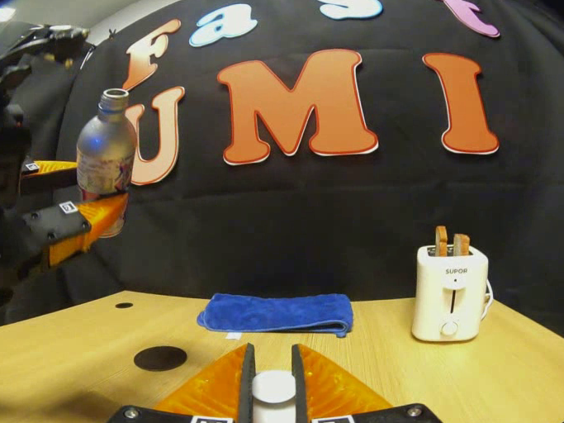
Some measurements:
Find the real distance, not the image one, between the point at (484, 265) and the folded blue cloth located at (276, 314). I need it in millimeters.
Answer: 419
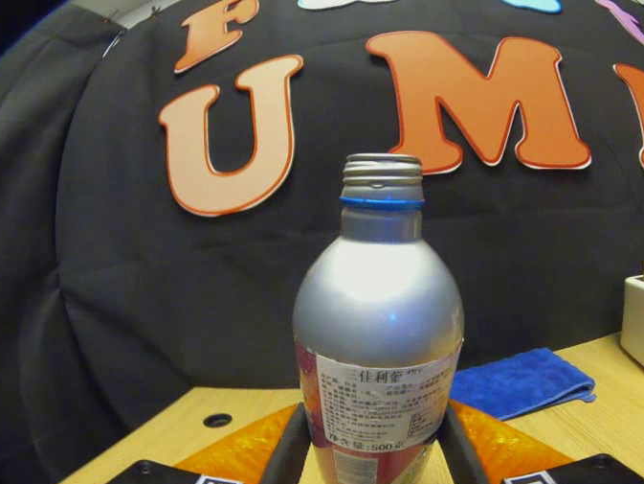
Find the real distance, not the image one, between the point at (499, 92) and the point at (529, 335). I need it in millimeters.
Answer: 468
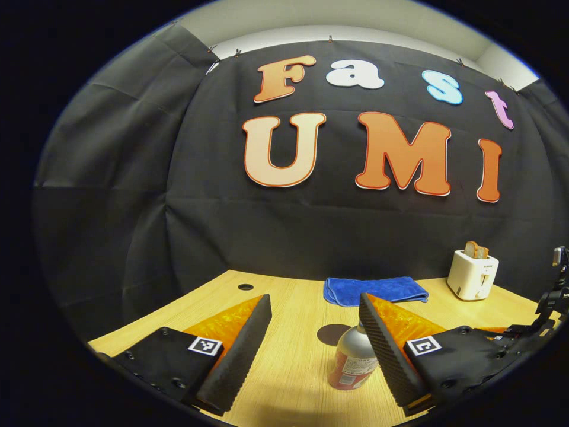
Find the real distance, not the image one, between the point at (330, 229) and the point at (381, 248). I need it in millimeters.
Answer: 193
